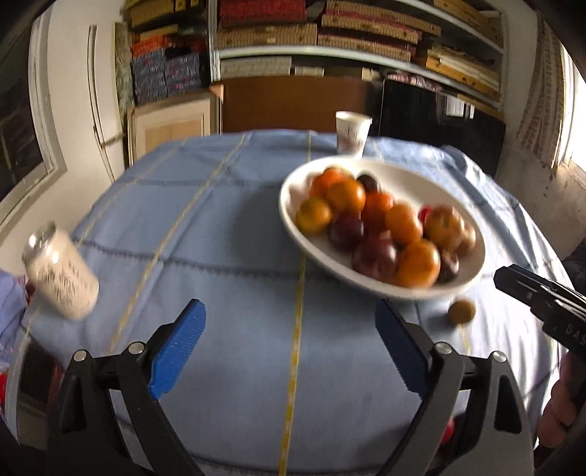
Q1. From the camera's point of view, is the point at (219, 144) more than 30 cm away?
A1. Yes

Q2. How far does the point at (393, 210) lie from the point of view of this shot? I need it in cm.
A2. Close to 18.6 cm.

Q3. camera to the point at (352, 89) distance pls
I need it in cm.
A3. 97.8 cm from the camera.

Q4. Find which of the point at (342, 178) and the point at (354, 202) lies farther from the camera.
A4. The point at (342, 178) lies farther out.

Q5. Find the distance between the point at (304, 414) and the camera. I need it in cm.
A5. Around 11.8 cm.

